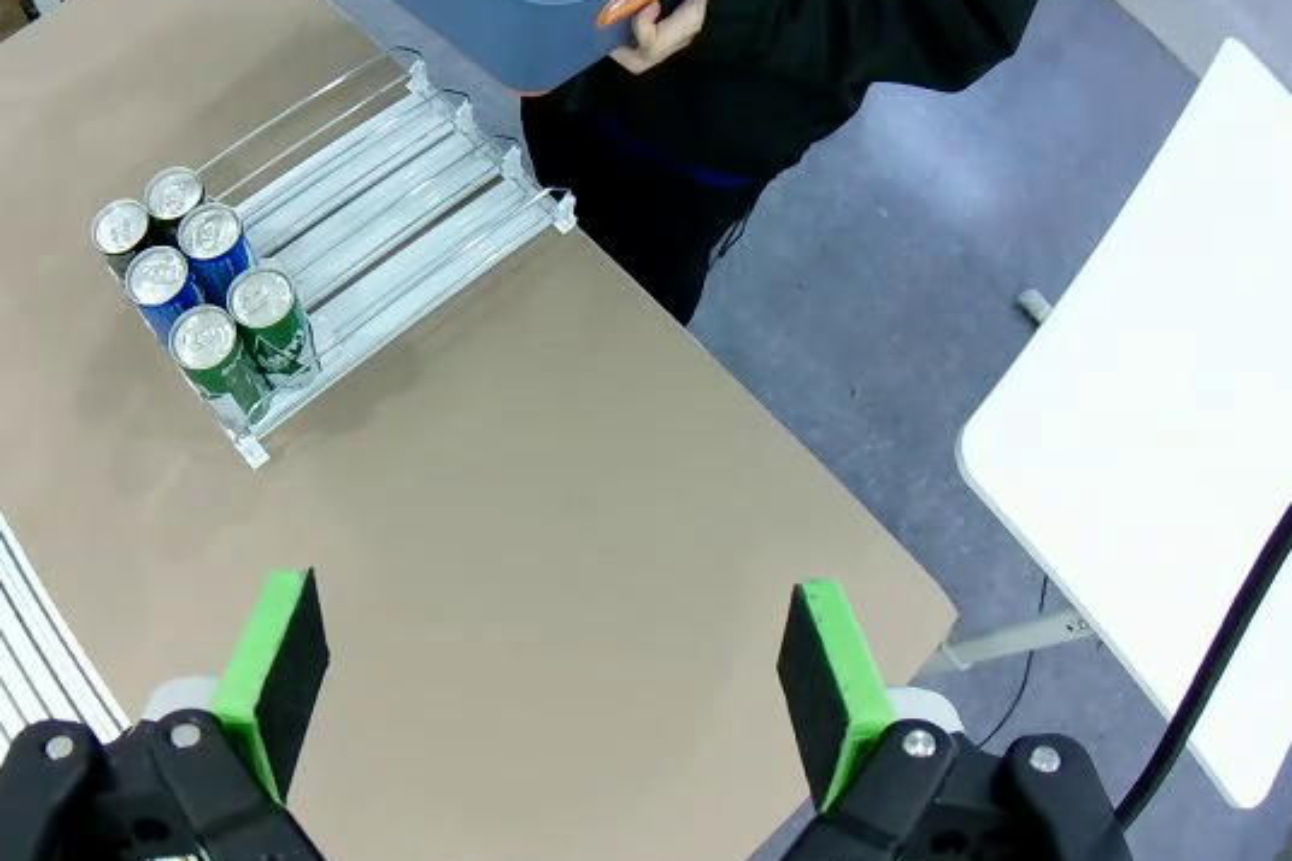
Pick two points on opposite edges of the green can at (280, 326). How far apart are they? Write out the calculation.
Actual size ~ 5.2 cm
Opposite edges: (244, 343), (305, 315)
Size in the image = sqrt((305 - 244)**2 + (343 - 315)**2) = 67 px
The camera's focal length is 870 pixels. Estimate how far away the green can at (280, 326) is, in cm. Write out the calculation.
Depth = focal length * actual size / size in the image = 870 * 5.2 / 67 = 67.5 cm
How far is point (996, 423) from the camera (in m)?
0.776
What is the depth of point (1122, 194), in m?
2.061
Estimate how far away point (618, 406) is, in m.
0.754
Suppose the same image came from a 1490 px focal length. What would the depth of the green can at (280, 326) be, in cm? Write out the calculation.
Depth = focal length * actual size / size in the image = 1490 * 5.2 / 67 = 115.6 cm
